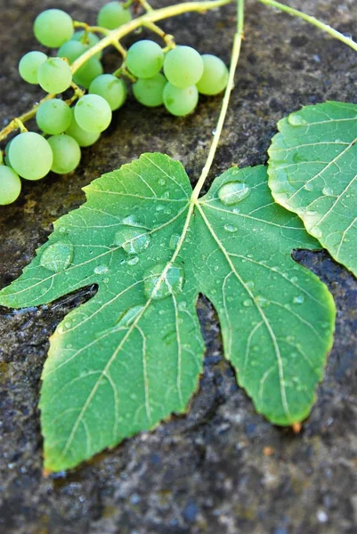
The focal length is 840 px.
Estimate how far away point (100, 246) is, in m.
0.249
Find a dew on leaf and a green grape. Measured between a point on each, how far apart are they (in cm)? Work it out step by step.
Dew on leaf: at (163, 281), depth ≈ 23.9 cm
Green grape: at (30, 156), depth ≈ 25.7 cm
Difference across the image ≈ 5.6 cm
Depth difference = 25.7 − 23.9 = 1.8 cm
Total distance = √(difference across the image² + depth difference²) = √(5.6² + 1.8²) = 5.9 cm
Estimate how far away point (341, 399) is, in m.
0.218
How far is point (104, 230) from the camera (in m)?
0.253
